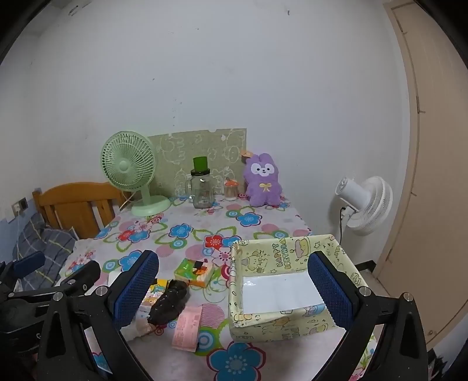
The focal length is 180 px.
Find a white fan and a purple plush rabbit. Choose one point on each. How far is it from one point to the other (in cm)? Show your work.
White fan: pixel (365, 205), depth: about 63.7 cm
Purple plush rabbit: pixel (263, 182), depth: about 66.7 cm
Difference in the image plane: about 48.1 cm
Depth difference = 66.7 - 63.7 = 3.0 cm
Distance = sqrt(difference in the image plane^2 + depth difference^2) = sqrt(48.1^2 + 3.0^2) = 48.2 cm
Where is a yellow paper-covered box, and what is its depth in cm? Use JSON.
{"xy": [280, 254], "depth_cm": 32.1}
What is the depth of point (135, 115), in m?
0.65
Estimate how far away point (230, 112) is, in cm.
68.3
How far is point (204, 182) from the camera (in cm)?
65.1
